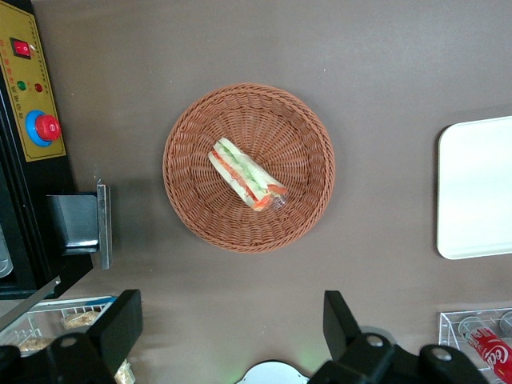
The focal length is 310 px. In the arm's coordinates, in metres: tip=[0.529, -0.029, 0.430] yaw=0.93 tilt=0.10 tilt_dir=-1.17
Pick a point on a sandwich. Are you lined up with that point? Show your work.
Sandwich: at (245, 174)
Where the gripper would land: (259, 177)
Offset right in the image ≈ -0.022 m
Offset up in the image ≈ 0.003 m
Image right, in the arm's axes = (cos(yaw), sin(yaw)) = (cos(0.93), sin(0.93)) = (0.598, 0.802)
Image up, in the arm's axes = (-sin(yaw), cos(yaw)) = (-0.802, 0.598)
Move = offset right × image right + offset up × image up = -0.022 × (0.598, 0.802) + 0.003 × (-0.802, 0.598) = (-0.016, -0.016) m
Goal = tip + move = (0.529, -0.029) + (-0.016, -0.016) = (0.513, -0.045) m
Distance to move = √((-0.016)² + (-0.016)²) = 0.023 m
Lined up (within 0.02 m)? 0.023 ≥ 0.02, so no
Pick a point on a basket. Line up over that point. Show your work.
Basket: at (309, 152)
Where the gripper would land: (259, 177)
Offset right in the image ≈ 0.085 m
Offset up in the image ≈ 0.028 m
Image right, in the arm's axes = (cos(yaw), sin(yaw)) = (cos(0.93), sin(0.93)) = (0.598, 0.802)
Image up, in the arm's axes = (-sin(yaw), cos(yaw)) = (-0.802, 0.598)
Move = offset right × image right + offset up × image up = 0.085 × (0.598, 0.802) + 0.028 × (-0.802, 0.598) = (0.028, 0.085) m
Goal = tip + move = (0.529, -0.029) + (0.028, 0.085) = (0.557, 0.056) m
Distance to move = √(0.028² + 0.085²) = 0.089 m
Already lined up (within 0.02 m)? 0.089 ≥ 0.02, so no
